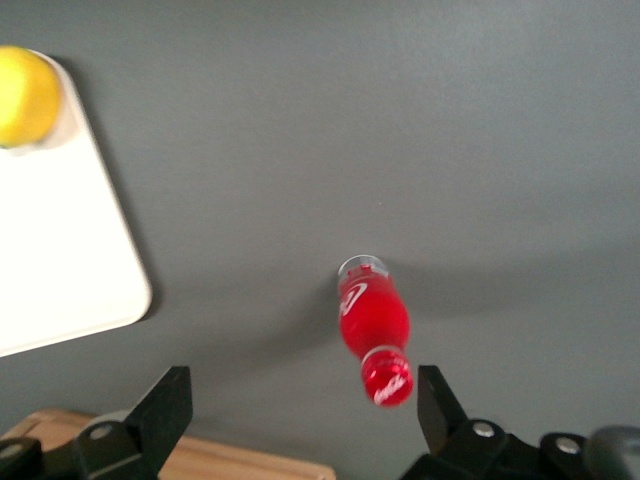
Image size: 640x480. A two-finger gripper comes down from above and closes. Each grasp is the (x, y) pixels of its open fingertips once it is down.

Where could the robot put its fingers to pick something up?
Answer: [[339, 361], [417, 337]]

